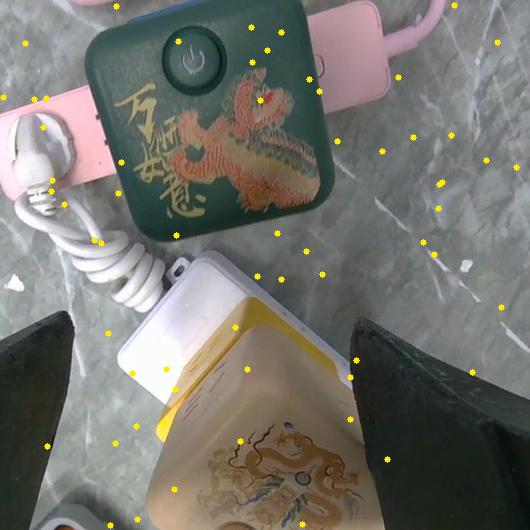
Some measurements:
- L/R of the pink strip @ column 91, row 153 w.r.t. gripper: left
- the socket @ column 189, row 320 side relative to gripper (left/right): left
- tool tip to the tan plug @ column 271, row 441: 0.040 meters
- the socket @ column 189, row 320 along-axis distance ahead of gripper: 0.042 meters
